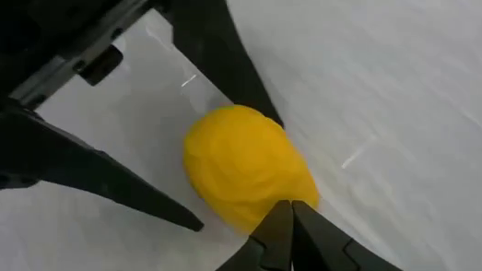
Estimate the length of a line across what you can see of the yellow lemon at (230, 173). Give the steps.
Actual size ≈ 4.2 cm
Edges: (196, 188), (293, 146)
Size in pixels = √((293 − 196)² + (188 − 146)²) = 106 px
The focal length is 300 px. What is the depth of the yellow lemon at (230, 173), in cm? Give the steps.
Distance = focal length × actual size / size in pixels = 300 × 4.2 / 106 = 11.9 cm
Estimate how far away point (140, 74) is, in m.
0.201
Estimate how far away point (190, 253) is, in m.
0.149
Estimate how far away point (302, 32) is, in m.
0.193
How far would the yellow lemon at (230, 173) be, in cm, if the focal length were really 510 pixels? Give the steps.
Distance = focal length × actual size / size in pixels = 510 × 4.2 / 106 = 20.2 cm
